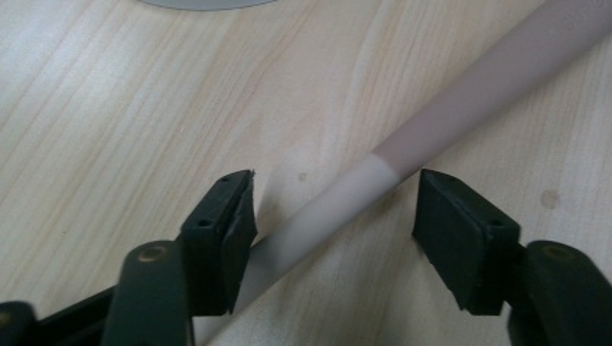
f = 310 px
**Question:** the surface at (x=293, y=179) vs the surface at (x=235, y=188), which is further away
Answer in a sentence.
**Answer:** The farther one is the surface at (x=293, y=179).

**Question:** Tell me the distance between the camera and the surface at (x=520, y=154). Give it in millimeters. Tell me briefly.
**Answer:** 110 mm.

**Question:** the depth at the surface at (x=423, y=323)? Give it in millimeters. Answer in a sentence.
**Answer:** The surface at (x=423, y=323) sits about 98 mm away.

**Question:** Please give distance of the surface at (x=442, y=131) from the surface at (x=520, y=154). Give it in millimeters. Answer in a sentence.
**Answer:** The distance is about 40 mm.

**Question:** What's the depth to the surface at (x=46, y=211)? Give it in millimeters. Answer in a sentence.
**Answer:** It's 124 mm away.

**Question:** Could you estimate how far the surface at (x=442, y=131) is from the camera? Give it in millimeters. Tell me briefly.
**Answer:** Looks like 92 mm.

**Question:** Estimate how far the surface at (x=235, y=188) lies from the surface at (x=524, y=78) in the physical scene. Give it in millimeters. Tell me briefly.
**Answer:** Around 104 mm, point to point.

**Question:** Tell me the distance between the camera and the surface at (x=524, y=78). Give it in millimeters. Tell me briefly.
**Answer:** Depth: 107 mm.

